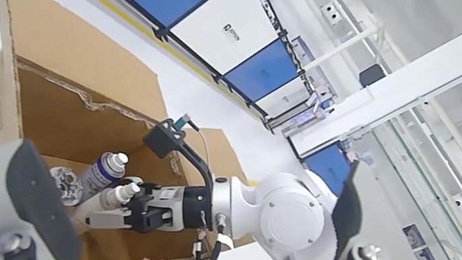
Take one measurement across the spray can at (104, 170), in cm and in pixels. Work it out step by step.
Real size ≈ 8.0 cm
Edges: (82, 186), (126, 155)
Size in the image = √((126 - 82)² + (186 - 155)²) = 54 px
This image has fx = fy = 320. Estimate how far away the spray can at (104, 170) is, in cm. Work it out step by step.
Depth = focal length · real size / size in the image = 320 · 8.0 / 54 = 47.4 cm
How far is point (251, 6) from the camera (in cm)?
326.5
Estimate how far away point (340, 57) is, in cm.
621.3
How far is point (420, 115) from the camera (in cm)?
605.5
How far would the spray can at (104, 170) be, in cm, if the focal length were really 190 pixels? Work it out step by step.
Depth = focal length · real size / size in the image = 190 · 8.0 / 54 = 28.1 cm
